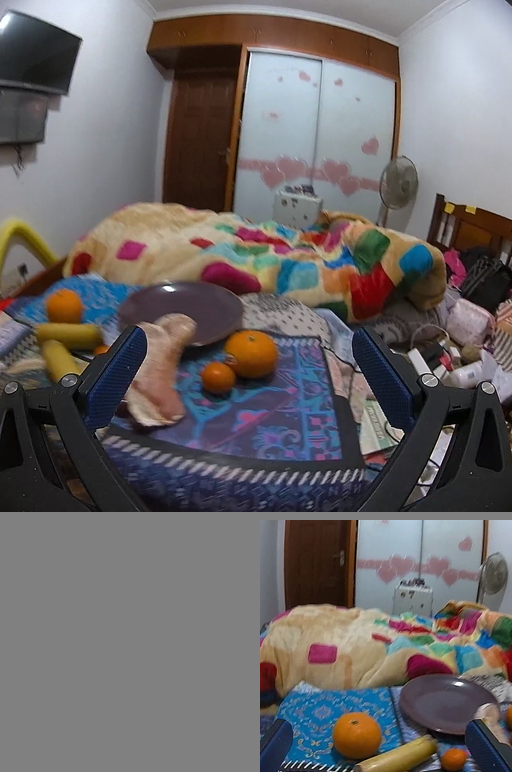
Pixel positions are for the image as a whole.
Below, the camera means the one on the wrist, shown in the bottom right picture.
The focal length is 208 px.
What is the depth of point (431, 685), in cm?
42.7
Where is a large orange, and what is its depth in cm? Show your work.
Position in the image: (357, 736)
Opposite edges: (332, 738), (382, 733)
Span in pixels = √((382 − 332)² + (738 − 733)²) = 50 px
Actual span ≈ 6.5 cm
Depth = focal length × actual span / span in pixels = 208 × 6.5 / 50 = 27.0 cm
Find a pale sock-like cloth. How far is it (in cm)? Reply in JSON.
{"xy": [488, 711], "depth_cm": 27.9}
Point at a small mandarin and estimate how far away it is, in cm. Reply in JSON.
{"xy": [452, 760], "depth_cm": 23.1}
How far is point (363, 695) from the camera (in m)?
0.405
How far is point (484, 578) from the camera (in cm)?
161.3
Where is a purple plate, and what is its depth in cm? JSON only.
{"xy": [446, 702], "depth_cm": 38.2}
